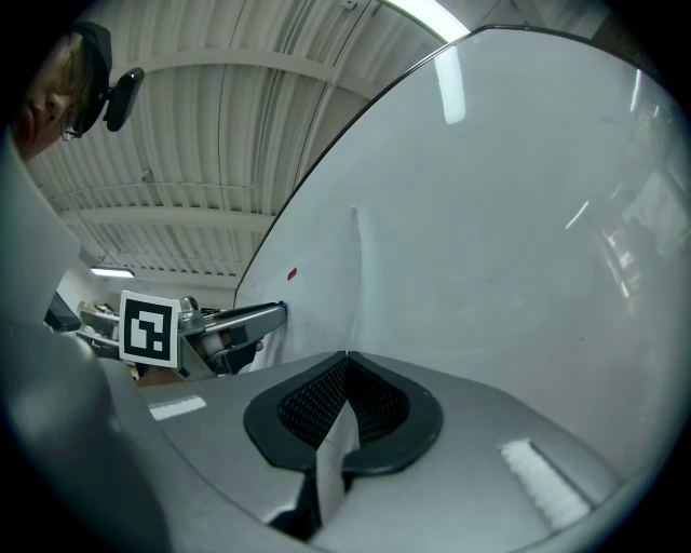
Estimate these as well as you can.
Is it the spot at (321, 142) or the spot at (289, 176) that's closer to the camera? the spot at (321, 142)
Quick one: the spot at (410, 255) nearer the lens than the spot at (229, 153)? yes
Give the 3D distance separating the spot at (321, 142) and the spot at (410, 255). 158.1 centimetres
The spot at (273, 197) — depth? 161.2 centimetres
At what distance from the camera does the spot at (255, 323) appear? 18.4 centimetres
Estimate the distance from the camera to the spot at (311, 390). 7.0 centimetres
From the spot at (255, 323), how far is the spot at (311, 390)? 14.8 centimetres
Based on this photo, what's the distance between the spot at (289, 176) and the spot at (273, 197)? 31.7 centimetres
